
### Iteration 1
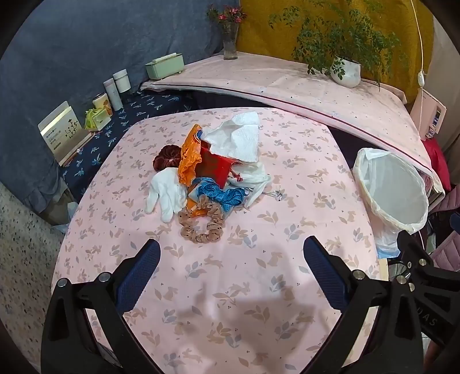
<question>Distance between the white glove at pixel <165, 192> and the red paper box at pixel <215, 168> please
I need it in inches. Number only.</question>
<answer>4.3</answer>

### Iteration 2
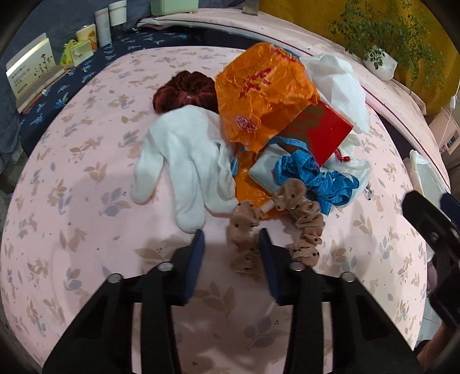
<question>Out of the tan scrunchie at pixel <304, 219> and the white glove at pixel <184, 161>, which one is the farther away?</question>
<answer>white glove</answer>
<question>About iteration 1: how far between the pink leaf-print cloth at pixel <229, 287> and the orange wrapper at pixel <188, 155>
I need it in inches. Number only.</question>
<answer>8.3</answer>
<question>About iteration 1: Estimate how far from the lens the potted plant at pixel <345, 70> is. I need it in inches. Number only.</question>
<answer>21.2</answer>

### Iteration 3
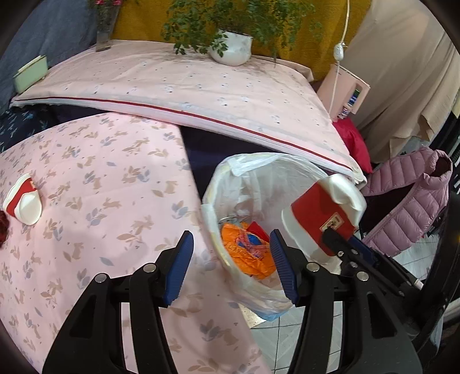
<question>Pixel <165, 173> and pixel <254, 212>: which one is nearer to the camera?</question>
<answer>pixel <165, 173></answer>
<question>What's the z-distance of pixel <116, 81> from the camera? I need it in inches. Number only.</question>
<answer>12.8</answer>
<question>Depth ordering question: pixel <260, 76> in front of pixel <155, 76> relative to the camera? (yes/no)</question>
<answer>No.</answer>
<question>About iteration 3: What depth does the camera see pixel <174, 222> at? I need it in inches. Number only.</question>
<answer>8.4</answer>
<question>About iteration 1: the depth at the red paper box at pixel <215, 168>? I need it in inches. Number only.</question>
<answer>11.6</answer>

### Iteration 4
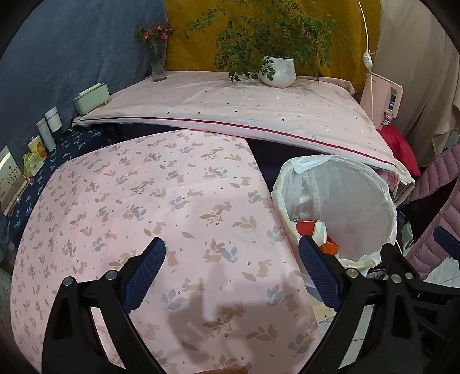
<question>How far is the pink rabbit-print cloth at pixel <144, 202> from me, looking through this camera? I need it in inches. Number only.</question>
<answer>11.3</answer>
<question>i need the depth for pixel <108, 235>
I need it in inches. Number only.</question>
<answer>9.3</answer>
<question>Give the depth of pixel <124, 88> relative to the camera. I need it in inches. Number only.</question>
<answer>33.8</answer>
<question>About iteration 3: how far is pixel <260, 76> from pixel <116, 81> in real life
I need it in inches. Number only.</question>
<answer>18.9</answer>
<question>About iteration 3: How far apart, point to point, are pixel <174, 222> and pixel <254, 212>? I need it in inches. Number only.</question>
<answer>10.1</answer>
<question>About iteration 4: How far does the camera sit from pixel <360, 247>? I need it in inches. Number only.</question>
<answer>12.0</answer>
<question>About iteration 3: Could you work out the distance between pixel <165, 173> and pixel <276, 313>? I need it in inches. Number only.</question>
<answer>10.8</answer>
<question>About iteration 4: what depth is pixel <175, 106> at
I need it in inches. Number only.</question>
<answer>18.5</answer>
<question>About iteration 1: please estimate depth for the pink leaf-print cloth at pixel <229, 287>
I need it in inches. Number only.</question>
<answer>8.7</answer>
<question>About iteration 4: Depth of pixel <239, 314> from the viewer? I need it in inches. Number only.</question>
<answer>6.5</answer>
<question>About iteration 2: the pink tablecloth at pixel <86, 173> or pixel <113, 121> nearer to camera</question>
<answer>pink tablecloth at pixel <86, 173></answer>
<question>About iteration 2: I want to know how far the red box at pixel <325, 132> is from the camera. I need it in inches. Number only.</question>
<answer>4.9</answer>
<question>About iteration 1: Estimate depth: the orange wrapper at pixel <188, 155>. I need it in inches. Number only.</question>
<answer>10.9</answer>
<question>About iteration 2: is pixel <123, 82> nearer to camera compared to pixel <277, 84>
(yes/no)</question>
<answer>No.</answer>
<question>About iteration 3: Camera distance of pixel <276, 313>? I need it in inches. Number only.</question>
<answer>8.3</answer>
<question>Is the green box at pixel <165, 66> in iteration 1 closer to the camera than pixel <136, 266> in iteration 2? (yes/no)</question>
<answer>No.</answer>
